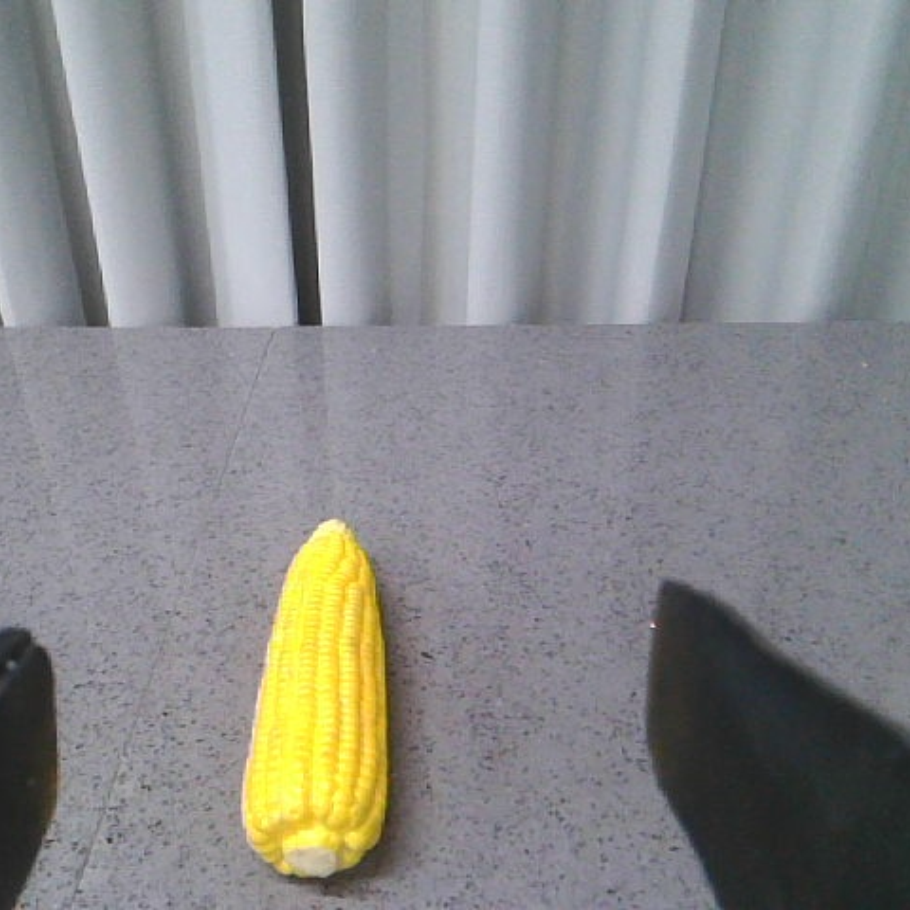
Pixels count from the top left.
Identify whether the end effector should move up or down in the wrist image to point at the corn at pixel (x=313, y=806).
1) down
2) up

1) down

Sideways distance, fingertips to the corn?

left by 1.2 cm

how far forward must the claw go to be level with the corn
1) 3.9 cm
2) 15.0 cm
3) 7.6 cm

2) 15.0 cm

